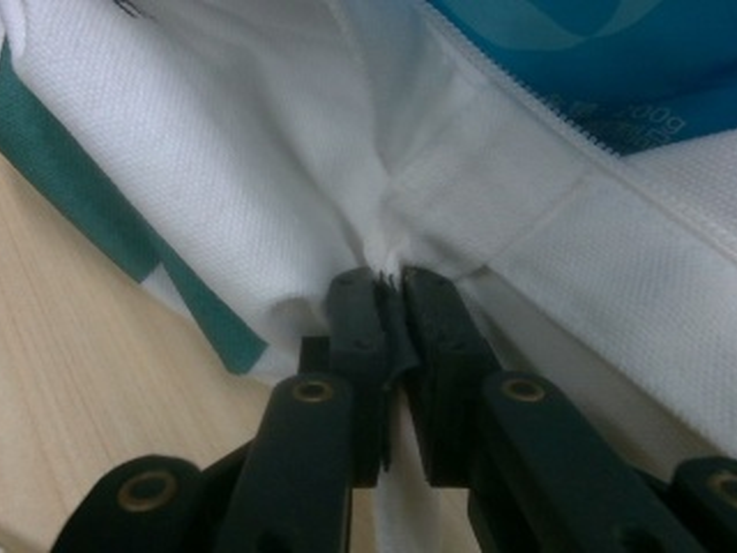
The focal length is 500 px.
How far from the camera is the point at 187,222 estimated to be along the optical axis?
0.320 feet

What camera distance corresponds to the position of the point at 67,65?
0.303ft

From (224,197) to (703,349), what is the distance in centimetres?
9.3

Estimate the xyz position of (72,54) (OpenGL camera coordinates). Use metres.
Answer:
(-0.057, 0.043, -0.092)

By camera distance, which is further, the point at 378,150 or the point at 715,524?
the point at 378,150

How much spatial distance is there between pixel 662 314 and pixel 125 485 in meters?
0.091

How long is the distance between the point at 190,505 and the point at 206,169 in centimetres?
6.6

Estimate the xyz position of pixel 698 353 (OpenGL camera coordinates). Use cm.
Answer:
(5.8, -1.4, -9.1)

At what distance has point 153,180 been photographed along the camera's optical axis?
0.318ft

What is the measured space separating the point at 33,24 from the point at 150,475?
8.9 cm

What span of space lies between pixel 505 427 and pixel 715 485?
0.075 ft

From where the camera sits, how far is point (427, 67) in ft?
0.387

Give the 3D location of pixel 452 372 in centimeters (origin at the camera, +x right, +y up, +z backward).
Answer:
(1.3, -1.4, -7.7)

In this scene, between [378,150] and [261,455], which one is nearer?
[261,455]

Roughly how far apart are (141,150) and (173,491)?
0.224 ft

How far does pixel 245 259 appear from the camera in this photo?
3.95 inches

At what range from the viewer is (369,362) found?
0.253ft

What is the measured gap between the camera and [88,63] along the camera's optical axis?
0.093m

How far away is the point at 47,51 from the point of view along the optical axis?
92 mm

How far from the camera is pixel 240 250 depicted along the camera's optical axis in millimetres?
100
